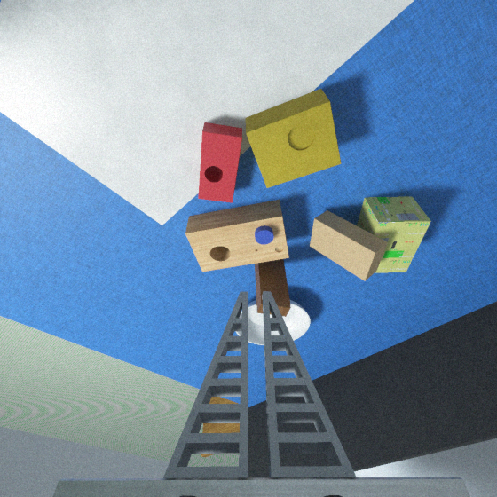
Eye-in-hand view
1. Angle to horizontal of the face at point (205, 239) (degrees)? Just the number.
0
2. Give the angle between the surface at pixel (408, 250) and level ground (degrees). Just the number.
0
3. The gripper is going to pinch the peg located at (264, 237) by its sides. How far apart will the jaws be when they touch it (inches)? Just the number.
1.0
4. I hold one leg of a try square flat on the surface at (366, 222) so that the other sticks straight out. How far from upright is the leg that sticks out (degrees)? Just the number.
90
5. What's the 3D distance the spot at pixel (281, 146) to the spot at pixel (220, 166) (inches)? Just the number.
3.2
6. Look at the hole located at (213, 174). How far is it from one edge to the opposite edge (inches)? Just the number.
0.9
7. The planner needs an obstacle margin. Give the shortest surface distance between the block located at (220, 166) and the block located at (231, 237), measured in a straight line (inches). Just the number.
1.1
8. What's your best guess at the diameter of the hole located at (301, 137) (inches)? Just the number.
1.2
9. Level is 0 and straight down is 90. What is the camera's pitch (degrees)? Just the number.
48
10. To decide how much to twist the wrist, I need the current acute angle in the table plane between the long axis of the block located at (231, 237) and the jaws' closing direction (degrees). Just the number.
11
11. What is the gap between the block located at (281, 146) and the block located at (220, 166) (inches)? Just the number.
0.3
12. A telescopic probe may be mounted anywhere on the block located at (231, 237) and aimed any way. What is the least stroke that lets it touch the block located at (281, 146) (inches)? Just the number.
2.0
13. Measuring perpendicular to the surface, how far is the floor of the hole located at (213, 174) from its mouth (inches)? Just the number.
0.7
